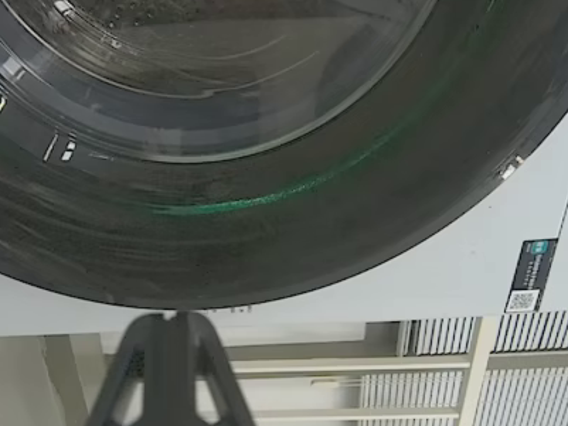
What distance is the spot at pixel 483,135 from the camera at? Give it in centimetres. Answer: 38.8 cm
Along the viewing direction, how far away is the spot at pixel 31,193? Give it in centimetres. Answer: 38.4 cm
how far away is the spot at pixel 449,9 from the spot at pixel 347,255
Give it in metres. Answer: 0.148 m
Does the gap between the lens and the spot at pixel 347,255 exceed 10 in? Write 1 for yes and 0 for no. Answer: 1
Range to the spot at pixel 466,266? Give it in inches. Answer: 18.8 in
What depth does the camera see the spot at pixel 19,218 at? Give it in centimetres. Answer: 38.6 cm
